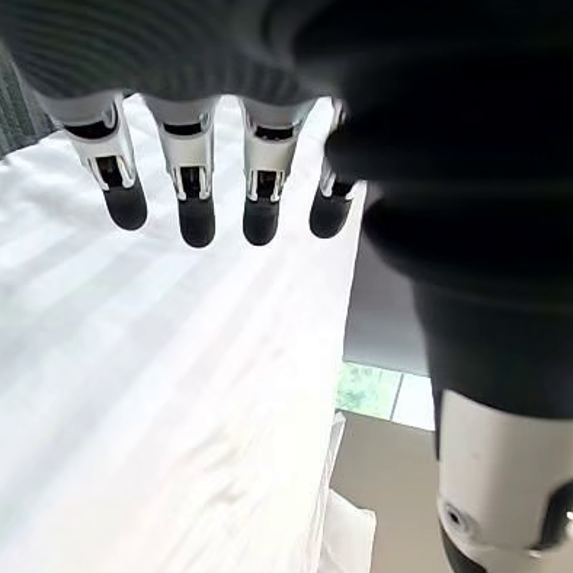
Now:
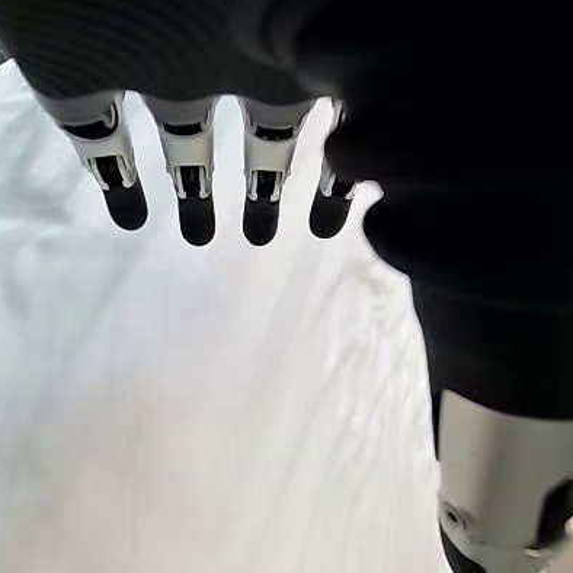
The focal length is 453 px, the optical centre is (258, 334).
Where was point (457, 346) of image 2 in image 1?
on the gripper
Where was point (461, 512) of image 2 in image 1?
on the gripper
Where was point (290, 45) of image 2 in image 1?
on the gripper
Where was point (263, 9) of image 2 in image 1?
on the gripper
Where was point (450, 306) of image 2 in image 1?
on the gripper
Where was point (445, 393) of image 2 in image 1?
on the gripper
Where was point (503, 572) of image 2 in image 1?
on the gripper
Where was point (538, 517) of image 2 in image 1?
on the gripper
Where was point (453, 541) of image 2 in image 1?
on the gripper
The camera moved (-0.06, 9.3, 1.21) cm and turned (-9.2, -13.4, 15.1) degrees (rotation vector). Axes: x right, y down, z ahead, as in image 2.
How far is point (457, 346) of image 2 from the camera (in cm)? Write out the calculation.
Match in image 1: it moves with the camera, so can't triangulate
Depth ≈ 6.5 cm
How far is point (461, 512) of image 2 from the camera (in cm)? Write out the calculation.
Match in image 1: it moves with the camera, so can't triangulate
Depth ≈ 8.3 cm
